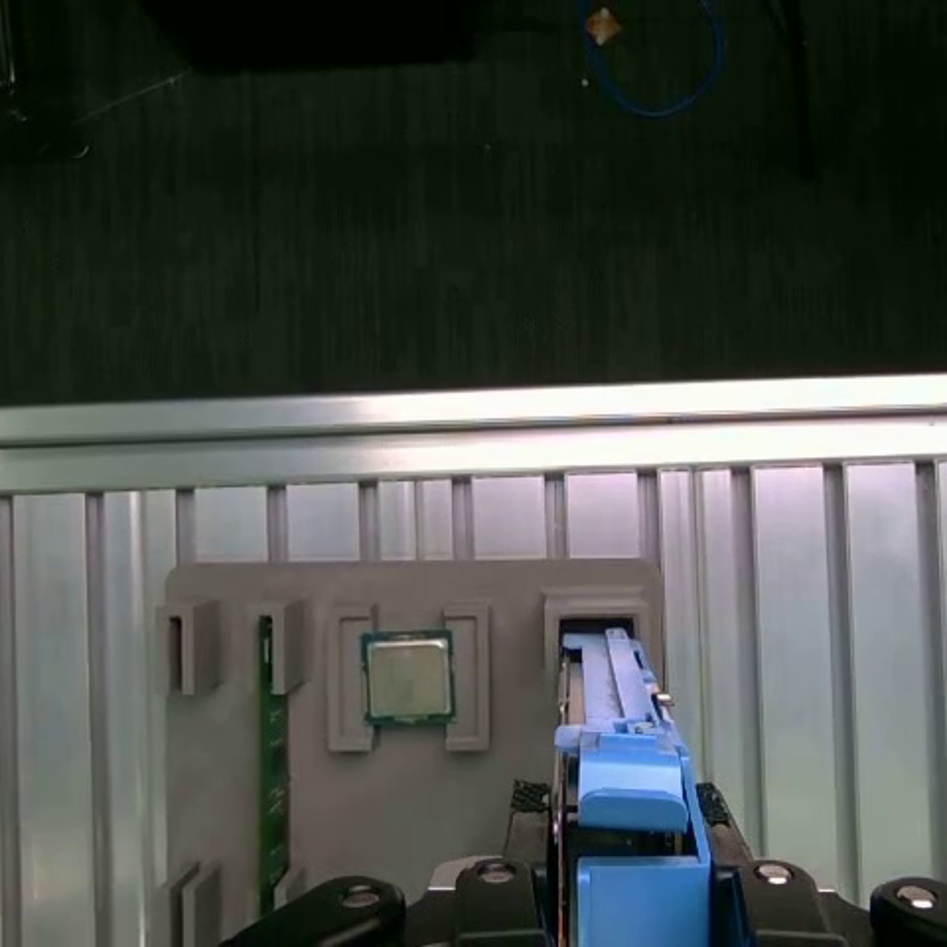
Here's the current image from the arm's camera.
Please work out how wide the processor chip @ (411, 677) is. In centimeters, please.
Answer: 3.7 cm
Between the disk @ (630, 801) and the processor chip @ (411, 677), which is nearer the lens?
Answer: the disk
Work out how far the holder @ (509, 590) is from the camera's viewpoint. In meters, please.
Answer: 0.323 m
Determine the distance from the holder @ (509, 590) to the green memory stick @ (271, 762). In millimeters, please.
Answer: 115 mm
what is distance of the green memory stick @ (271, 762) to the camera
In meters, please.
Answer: 0.306 m
